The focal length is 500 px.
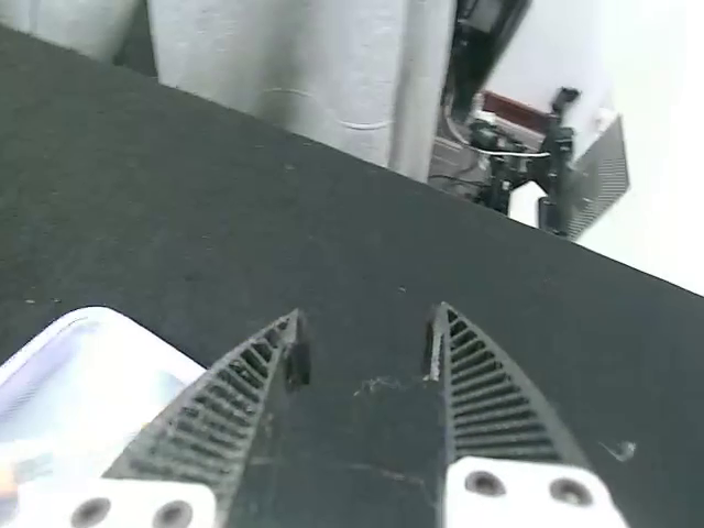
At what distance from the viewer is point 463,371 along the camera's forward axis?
0.106 metres

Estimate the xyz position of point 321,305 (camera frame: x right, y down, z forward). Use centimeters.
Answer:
(-1.7, 3.4, 35.2)

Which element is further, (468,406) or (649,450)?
(649,450)

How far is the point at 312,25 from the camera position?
0.592 m

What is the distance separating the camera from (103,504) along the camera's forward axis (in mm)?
77

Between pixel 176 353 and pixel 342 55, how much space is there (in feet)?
1.417

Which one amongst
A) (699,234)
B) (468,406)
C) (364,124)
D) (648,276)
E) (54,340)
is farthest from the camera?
(699,234)

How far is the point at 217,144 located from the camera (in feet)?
1.369

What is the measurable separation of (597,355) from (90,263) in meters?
0.366

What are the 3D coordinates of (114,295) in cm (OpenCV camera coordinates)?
(-15.1, 2.5, 32.9)

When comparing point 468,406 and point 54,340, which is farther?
point 54,340

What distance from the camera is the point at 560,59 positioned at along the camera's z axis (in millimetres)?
1484

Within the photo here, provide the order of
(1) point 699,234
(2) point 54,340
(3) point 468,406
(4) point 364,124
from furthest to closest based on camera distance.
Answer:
(1) point 699,234
(4) point 364,124
(2) point 54,340
(3) point 468,406

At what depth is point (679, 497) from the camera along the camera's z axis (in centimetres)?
32.1

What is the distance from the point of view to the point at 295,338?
12.1 centimetres

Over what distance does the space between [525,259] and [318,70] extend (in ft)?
1.216

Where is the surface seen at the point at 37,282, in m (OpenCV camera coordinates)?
(-0.199, 0.016, 0.324)

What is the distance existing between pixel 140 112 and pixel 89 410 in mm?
251

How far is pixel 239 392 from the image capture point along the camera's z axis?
4.04 inches

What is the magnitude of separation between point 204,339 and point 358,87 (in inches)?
16.53

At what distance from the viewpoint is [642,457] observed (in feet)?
1.091

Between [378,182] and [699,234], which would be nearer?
[378,182]

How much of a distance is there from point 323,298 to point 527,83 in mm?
1482
